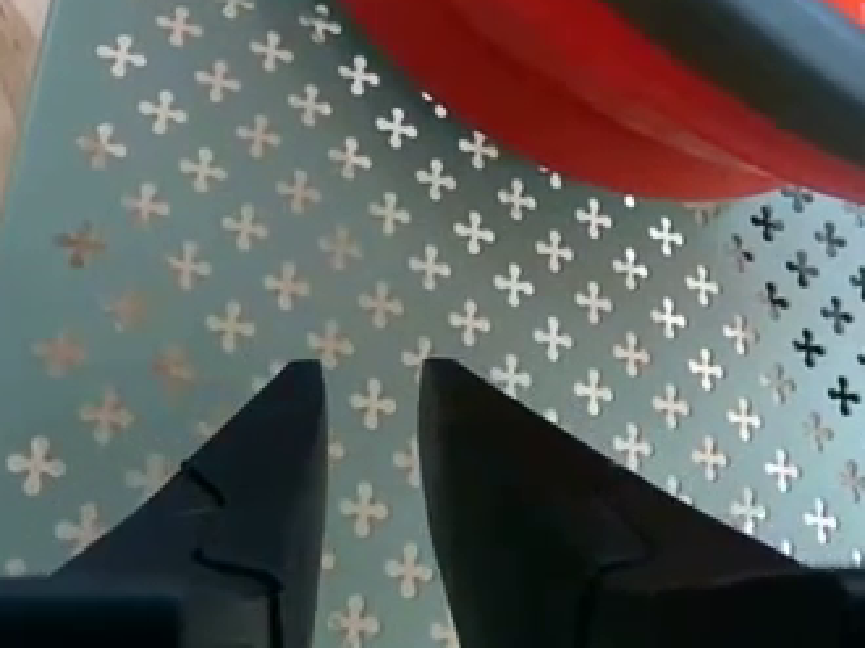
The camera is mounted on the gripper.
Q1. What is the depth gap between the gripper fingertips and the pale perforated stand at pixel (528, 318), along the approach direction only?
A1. 0.038 m.

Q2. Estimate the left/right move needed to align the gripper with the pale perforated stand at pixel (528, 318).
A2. Right: 0.027 m.

